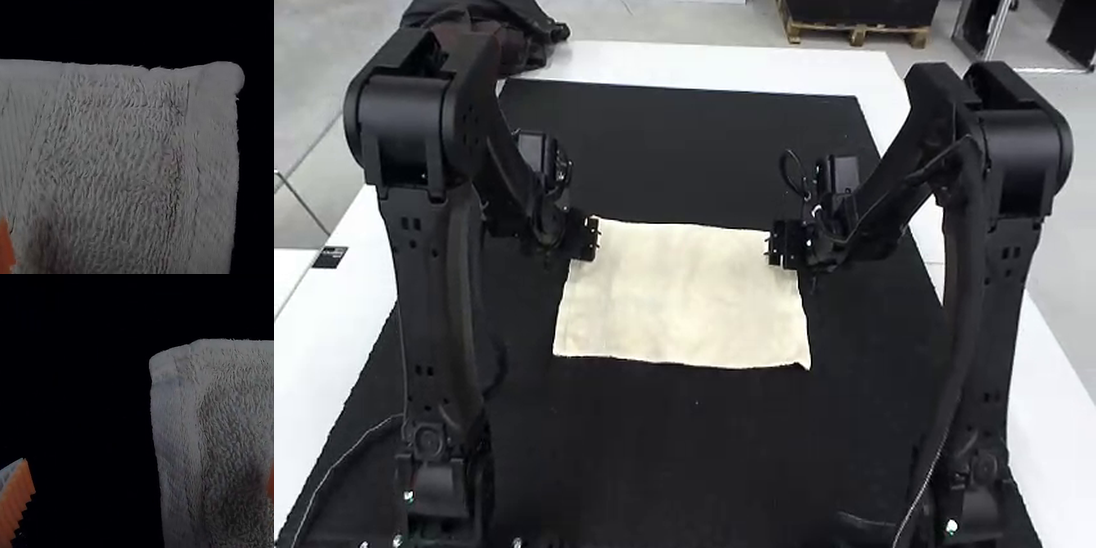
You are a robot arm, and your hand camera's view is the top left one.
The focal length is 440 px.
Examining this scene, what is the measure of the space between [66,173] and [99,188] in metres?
0.012

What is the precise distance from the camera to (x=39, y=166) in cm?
13.2

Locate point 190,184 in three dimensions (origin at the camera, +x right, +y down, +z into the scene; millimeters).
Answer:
(15, 13, 121)

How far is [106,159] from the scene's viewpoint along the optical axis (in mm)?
128

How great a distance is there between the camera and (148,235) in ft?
0.388

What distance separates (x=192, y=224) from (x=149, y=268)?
0.055ft

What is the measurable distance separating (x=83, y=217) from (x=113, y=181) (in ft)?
0.045

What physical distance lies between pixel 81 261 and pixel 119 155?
0.033 m

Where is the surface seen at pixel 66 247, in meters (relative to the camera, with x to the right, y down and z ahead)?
(-0.021, 0.032, 0.121)

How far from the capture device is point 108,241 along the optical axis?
12.0 centimetres

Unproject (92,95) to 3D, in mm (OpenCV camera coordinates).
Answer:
(-14, -13, 137)

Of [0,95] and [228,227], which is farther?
[0,95]

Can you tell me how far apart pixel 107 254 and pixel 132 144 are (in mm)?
33

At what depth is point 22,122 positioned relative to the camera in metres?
0.139

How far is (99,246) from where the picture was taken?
0.393 ft

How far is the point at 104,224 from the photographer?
0.399 feet

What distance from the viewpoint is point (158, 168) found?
0.124 meters

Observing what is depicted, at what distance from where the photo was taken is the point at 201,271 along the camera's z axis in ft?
0.366

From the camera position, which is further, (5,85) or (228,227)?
(5,85)
